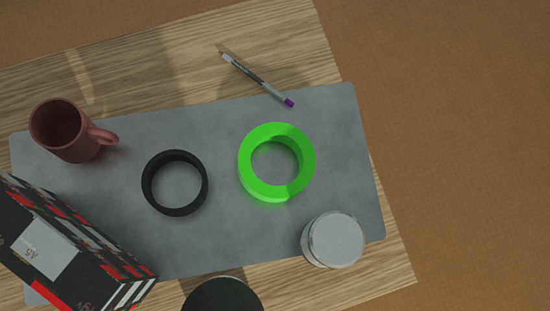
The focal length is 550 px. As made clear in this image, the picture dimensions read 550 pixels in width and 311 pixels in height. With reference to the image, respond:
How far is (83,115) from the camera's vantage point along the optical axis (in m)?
0.722

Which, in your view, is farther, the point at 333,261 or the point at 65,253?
the point at 333,261

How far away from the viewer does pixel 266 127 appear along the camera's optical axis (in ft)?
2.582

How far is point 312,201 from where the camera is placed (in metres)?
0.820

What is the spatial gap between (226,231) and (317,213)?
13.8 cm

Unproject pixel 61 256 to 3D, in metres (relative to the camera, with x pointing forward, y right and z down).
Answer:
(0.489, -0.191, 0.091)

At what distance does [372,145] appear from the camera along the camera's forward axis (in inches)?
61.33

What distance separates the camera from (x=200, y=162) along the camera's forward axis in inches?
30.26

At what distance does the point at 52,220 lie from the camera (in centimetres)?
54.1

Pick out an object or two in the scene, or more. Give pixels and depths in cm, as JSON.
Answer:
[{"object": "mug", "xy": [64, 127], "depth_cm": 80.6}, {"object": "pencil", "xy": [256, 79], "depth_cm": 84.2}]

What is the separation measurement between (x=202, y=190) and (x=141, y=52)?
0.814ft

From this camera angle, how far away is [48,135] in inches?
30.53

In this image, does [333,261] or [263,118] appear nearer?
[333,261]

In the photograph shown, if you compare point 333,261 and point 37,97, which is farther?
point 37,97

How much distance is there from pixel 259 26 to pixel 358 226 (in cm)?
36.3

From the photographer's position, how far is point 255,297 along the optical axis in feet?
1.825

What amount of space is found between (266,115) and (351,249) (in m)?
0.254

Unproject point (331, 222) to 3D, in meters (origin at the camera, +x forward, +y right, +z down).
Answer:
(0.705, 0.073, 0.087)
